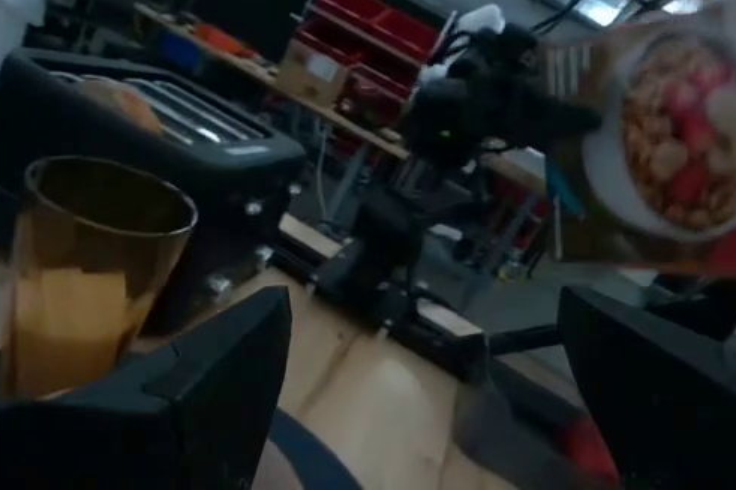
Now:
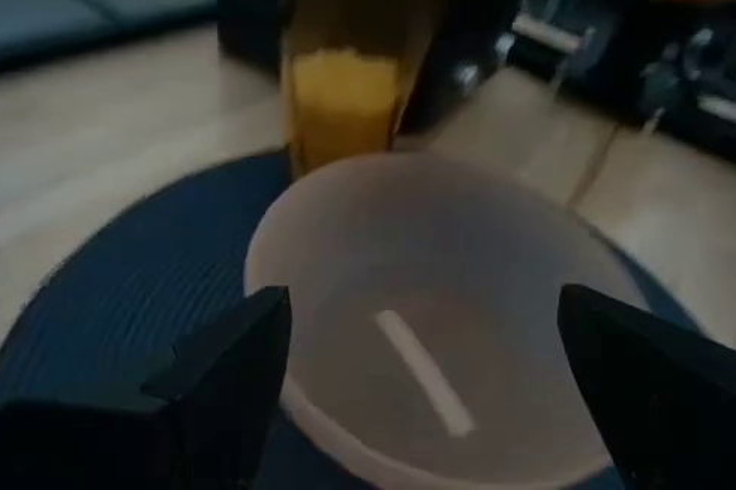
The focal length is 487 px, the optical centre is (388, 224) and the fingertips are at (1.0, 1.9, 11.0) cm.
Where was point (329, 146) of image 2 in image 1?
[45, 367]
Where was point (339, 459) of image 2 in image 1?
out of view
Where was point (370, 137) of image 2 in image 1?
[96, 362]
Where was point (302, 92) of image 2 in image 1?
[21, 316]
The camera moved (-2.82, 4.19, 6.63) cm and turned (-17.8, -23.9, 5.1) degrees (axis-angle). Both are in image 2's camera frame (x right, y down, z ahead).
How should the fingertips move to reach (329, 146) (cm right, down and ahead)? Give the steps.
Same point in image 1: (45, 367)
Lens distortion: small
With the camera's turn undone = (45, 367) rotated by (17.8, 23.9, -5.1) degrees = (304, 216)
Disparity in y = 216 − 146 = 70 px
Pixels from centre = 216 − 224 = -8 px
Depth = (focal length × move down − pixels from centre × move ahead) ÷ disparity = (487 × 4.19 − (-8) × 6.63) ÷ 70 = (2040.53 − (-53.04)) ÷ 70 = 2093.57 ÷ 70 = 29.9 cm
Right of the camera = (x − centre x) × depth ÷ focal length = (329 − 388) × 29.9 ÷ 487 = -3.6 cm
Down from the camera = (y − centre y) × depth ÷ focal length = (146 − 224) × 29.9 ÷ 487 = -4.8 cm
From the fingertips = (right, down, depth) − fingertips = (-3.6, -4.8, 29.9) − (1.0, 1.9, 11.0) = (-4.6, -6.7, 18.9) cm
Would the fingertips close on that exact spot? no
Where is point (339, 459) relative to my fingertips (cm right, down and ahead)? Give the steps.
Same point in image 1: out of view, so can't triangulate
Depth ≈ 15.5 cm
Right of the camera = (x − centre x) × depth ÷ focal length = (339 − 388) × 15.5 ÷ 487 = -1.6 cm
Down from the camera = (y − centre y) × depth ÷ focal length = (459 − 224) × 15.5 ÷ 487 = 7.5 cm
From the fingertips = (right, down, depth) − fingertips = (-1.6, 7.5, 15.5) − (1.0, 1.9, 11.0) = (-2.6, 5.6, 4.5) cm
Would the fingertips close on that exact spot? no
